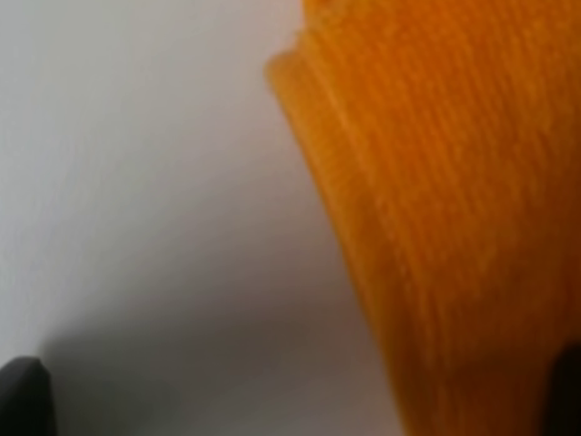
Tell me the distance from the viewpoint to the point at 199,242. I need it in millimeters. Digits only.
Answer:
123
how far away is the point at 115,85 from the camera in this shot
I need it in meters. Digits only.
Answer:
0.117
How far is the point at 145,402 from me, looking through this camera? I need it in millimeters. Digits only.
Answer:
127
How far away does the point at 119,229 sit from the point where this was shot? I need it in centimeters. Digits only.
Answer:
12.1
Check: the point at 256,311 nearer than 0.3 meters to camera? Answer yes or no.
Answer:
yes
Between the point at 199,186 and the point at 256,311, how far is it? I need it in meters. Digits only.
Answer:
0.023
